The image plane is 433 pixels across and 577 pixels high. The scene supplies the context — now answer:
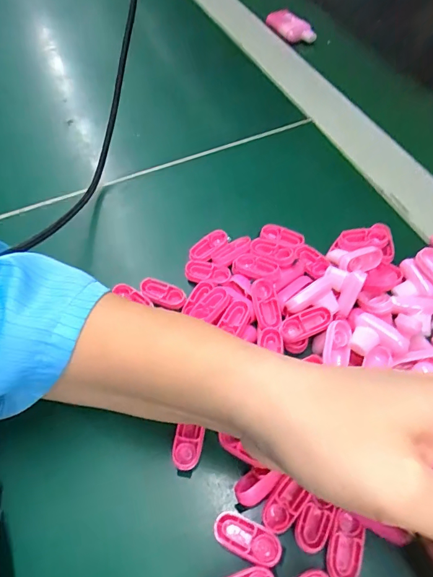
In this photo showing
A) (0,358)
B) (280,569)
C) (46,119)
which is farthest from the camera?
(46,119)

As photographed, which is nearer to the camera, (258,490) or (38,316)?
(38,316)

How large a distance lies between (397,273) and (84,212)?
264mm

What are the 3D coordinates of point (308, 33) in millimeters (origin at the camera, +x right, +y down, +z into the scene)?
(113, -313, 492)

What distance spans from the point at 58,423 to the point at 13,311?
0.098 meters

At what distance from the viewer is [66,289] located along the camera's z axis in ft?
0.661

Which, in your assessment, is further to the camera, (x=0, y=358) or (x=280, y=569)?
(x=280, y=569)

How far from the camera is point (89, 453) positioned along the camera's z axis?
0.252 metres

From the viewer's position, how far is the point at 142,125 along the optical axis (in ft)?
1.864

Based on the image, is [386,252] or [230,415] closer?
[230,415]

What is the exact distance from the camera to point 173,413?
7.21 inches

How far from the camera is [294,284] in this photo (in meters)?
0.280

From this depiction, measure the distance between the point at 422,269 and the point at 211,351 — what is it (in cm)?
18.6

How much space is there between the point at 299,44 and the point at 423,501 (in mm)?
539

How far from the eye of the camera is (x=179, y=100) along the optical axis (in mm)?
566

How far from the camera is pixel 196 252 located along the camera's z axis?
0.299 metres

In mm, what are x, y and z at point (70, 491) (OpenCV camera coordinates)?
(-88, 123, 242)

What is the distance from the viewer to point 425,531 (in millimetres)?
127

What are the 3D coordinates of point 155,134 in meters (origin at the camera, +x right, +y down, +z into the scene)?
(-0.089, -0.223, 0.581)

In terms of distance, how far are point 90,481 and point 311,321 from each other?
6.68 inches

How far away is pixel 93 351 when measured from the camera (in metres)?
0.180

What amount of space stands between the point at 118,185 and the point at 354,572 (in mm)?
323

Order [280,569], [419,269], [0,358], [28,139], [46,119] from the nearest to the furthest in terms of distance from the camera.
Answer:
[0,358], [280,569], [419,269], [46,119], [28,139]
